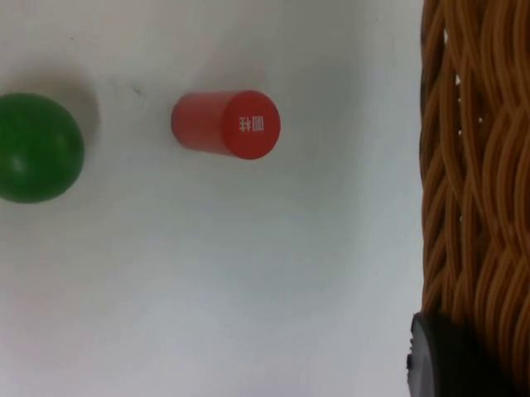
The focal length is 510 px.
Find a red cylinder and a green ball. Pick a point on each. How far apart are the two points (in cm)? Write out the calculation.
Red cylinder: at (238, 124), depth ≈ 21.6 cm
Green ball: at (41, 138), depth ≈ 19.6 cm
Offset across the image ≈ 7.4 cm
Depth offset = 21.6 − 19.6 = 2.0 cm
Straight-line distance = √(offset across the image² + depth offset²) = √(7.4² + 2.0²) = 7.7 cm
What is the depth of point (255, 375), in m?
0.310
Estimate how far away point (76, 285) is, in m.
0.250
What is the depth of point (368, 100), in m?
0.324
